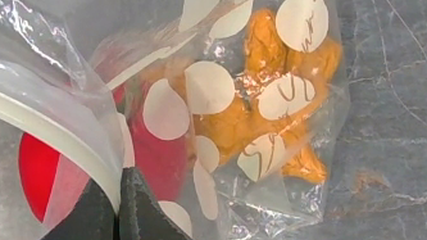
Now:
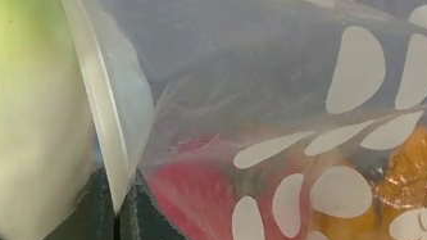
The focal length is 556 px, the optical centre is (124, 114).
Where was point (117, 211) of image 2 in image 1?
on the gripper
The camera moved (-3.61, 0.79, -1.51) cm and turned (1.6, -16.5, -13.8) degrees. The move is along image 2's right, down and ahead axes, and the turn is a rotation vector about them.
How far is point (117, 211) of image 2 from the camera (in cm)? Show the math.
Match in image 1: it moves with the camera, so can't triangulate
Estimated depth: about 11.2 cm
